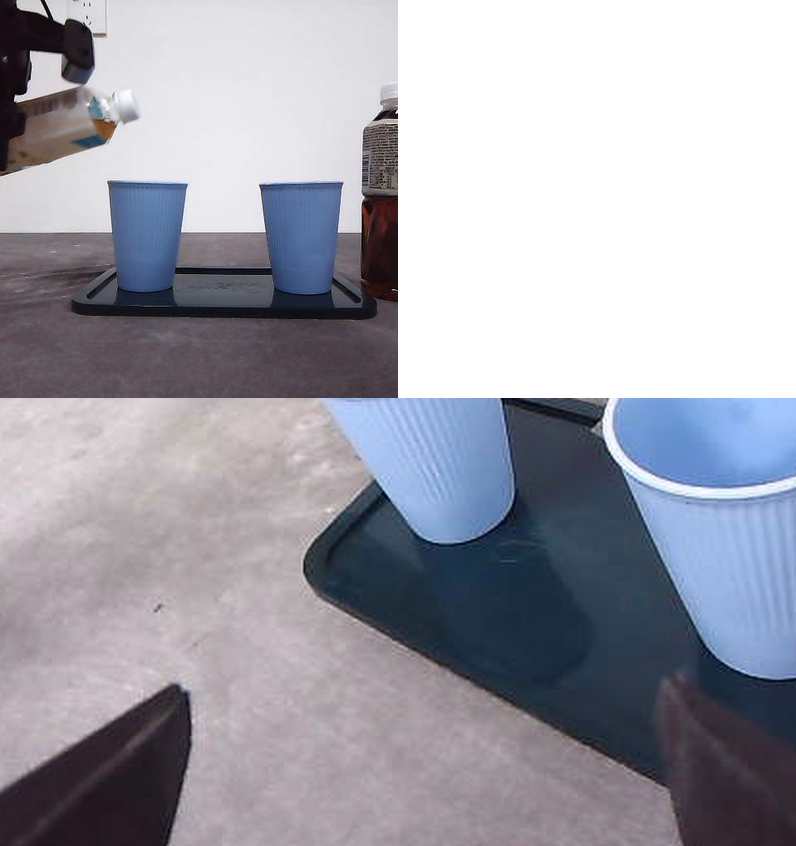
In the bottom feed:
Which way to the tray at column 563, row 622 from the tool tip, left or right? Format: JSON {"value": "right"}
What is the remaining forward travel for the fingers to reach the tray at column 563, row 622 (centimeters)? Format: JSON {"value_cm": 21.1}
